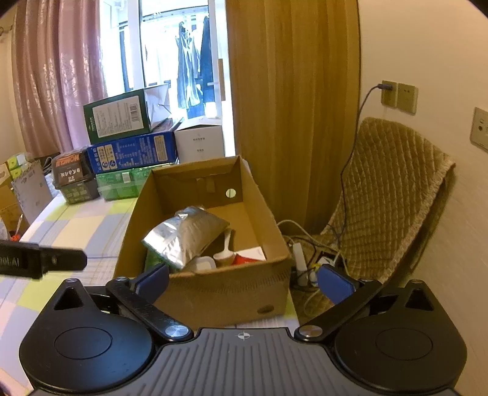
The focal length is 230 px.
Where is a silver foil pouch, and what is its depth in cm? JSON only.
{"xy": [186, 235], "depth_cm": 35.5}
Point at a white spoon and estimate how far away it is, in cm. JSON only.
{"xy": [227, 244], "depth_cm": 43.0}
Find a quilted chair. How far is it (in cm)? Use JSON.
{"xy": [390, 195], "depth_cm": 58.5}
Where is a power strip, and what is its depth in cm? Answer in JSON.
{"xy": [300, 253], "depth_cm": 78.0}
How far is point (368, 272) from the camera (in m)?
0.692
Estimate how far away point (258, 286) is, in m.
0.265
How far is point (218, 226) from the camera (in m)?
0.430
